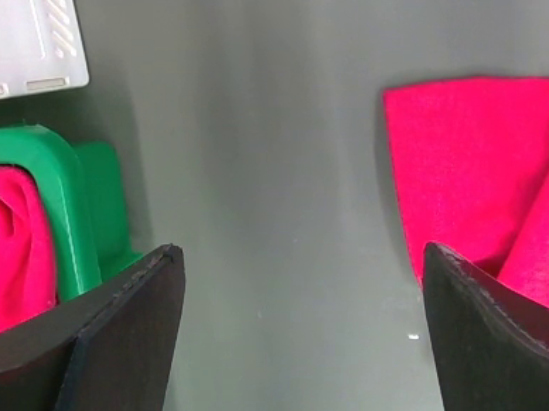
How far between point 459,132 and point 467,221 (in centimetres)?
3.4

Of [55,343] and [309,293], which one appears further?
[309,293]

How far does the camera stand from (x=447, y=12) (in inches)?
7.76

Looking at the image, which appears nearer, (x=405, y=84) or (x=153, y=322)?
(x=153, y=322)

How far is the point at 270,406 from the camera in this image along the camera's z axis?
0.264 meters

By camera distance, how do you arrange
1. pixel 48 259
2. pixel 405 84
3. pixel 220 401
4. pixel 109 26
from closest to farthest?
1. pixel 48 259
2. pixel 405 84
3. pixel 109 26
4. pixel 220 401

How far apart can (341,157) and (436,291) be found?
9.9 cm

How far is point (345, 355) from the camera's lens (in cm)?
24.7

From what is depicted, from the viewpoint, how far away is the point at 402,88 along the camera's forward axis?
0.206 m

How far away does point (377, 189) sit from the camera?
0.730 ft

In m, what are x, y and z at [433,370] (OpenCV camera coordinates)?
(0.069, 0.072, 0.239)

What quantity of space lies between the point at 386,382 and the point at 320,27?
0.155 metres

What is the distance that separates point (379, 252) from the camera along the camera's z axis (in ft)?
0.753

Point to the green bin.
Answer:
(89, 194)

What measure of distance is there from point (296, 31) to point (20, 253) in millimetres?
128

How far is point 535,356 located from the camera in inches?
2.97

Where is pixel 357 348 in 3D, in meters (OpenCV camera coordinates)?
(0.037, 0.063, 0.245)

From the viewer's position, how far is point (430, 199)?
210mm
